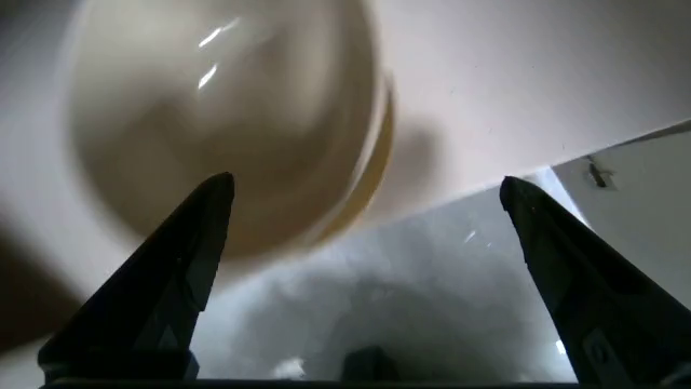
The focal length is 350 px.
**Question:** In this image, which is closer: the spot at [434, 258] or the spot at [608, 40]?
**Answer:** the spot at [608, 40]

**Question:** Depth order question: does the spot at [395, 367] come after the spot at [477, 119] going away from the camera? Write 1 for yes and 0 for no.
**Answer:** 1

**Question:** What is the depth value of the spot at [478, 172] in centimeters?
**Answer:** About 18.5 cm.

